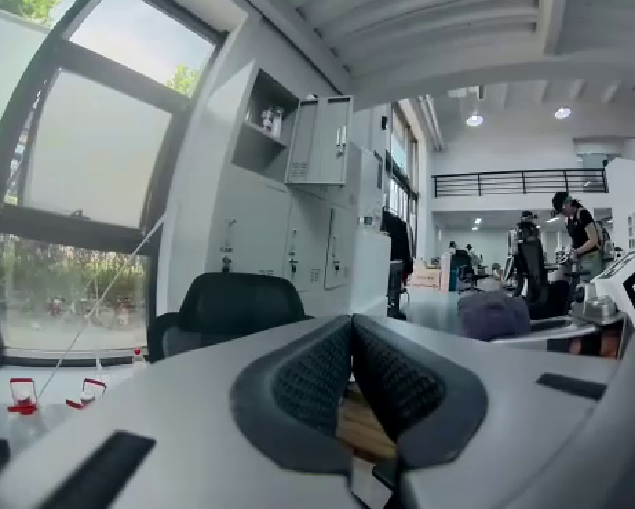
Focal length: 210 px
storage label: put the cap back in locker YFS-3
**Question:** Quick one: how much further out is the surface at x=419, y=316 than the surface at x=397, y=284 in inches? Return JSON.
**Answer:** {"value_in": 16.3}

**Question:** Determine whether the surface at x=302, y=61 or the surface at x=210, y=301 is closer to the camera. Return JSON.
**Answer:** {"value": "surface at x=210, y=301"}

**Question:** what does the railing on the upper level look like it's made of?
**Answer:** it looks like it's made of dark painted metal.

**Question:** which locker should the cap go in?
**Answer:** locker YFS-3

**Question:** Looking at this photo, what's the depth of the surface at x=182, y=180 in inches? Return JSON.
**Answer:** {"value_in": 35.8}

**Question:** the depth at the chair seen at x=226, y=309 in inches? Return JSON.
**Answer:** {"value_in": 24.1}

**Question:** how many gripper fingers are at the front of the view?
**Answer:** two

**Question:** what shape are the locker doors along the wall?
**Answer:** rectangular

